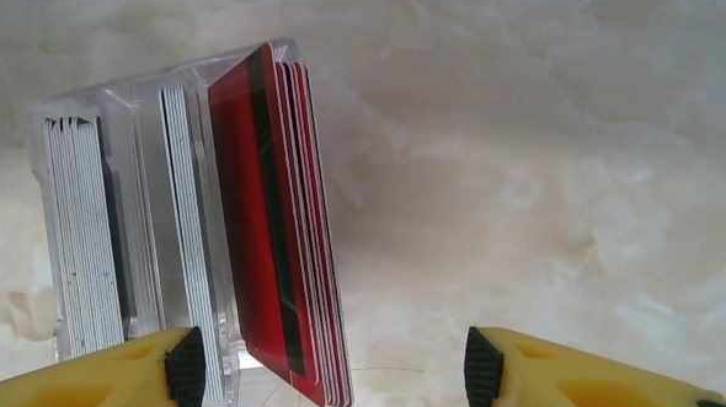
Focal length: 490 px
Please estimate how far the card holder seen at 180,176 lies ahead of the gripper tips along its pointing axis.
For the fingertips to be even with the card holder seen at 180,176, the arm must advance 5.3 cm.
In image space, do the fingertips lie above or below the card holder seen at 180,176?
In the photo, the fingertips are below the card holder seen at 180,176.
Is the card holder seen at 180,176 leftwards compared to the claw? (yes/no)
Yes.
